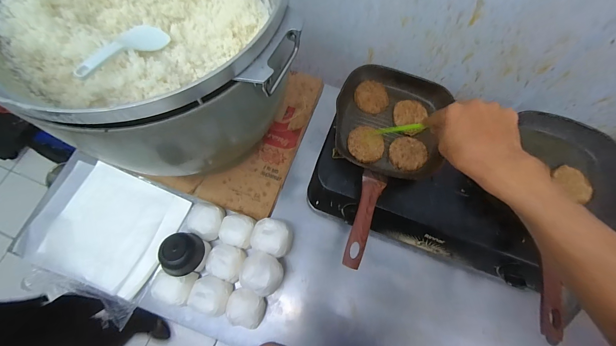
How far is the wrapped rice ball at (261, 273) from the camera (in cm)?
57.6
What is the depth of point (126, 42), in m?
0.458
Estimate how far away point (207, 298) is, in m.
0.573
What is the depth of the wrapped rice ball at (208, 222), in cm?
65.2
